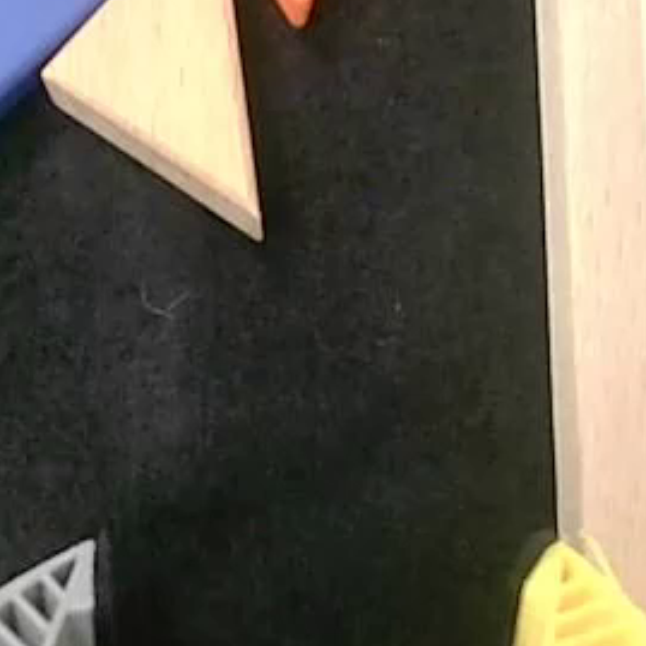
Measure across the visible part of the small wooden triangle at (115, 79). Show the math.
Physical span ≈ 2.5 cm
Edge pixels: (45, 88), (241, 63)
Span in pixels = sqrt((241 - 45)^2 + (88 - 63)^2) = 198 px
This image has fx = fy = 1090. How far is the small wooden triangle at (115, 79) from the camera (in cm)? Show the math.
Depth = focal length * physical span / span in pixels = 1090 * 2.5 / 198 = 13.8 cm
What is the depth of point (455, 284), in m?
0.14
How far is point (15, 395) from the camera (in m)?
0.14
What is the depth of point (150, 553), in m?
0.13
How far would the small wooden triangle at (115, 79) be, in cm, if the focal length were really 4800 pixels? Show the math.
Depth = focal length * physical span / span in pixels = 4800 * 2.5 / 198 = 60.6 cm
